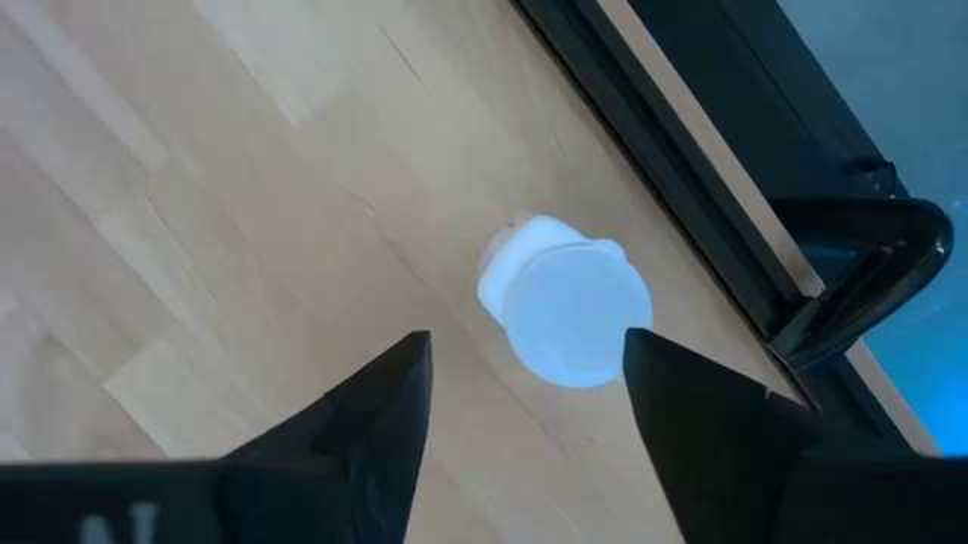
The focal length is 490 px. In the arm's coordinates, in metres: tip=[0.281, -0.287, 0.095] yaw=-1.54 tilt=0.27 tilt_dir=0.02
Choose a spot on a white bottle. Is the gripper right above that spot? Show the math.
White bottle: at (563, 292)
Spot straight below the gripper: (524, 332)
Error right in the image ≈ 0.010 m
Error up in the image ≈ 0.011 m
Image right, in the arm's axes = (cos(yaw), sin(yaw)) = (cos(-1.54), sin(-1.54)) = (0.031, -1.000)
Image up, in the arm's axes = (-sin(yaw), cos(yaw)) = (1.000, 0.031)
Move = error right × image right + error up × image up = 0.010 × (0.031, -1.000) + 0.011 × (1.000, 0.031) = (0.011, -0.010) m
New position = tip + move = (0.281, -0.287) + (0.011, -0.010) = (0.292, -0.297) m
Distance to move = √(0.011² + (-0.010)²) = 0.015 m
Lined up (within 0.02 m)? 0.015 < 0.02, so yes
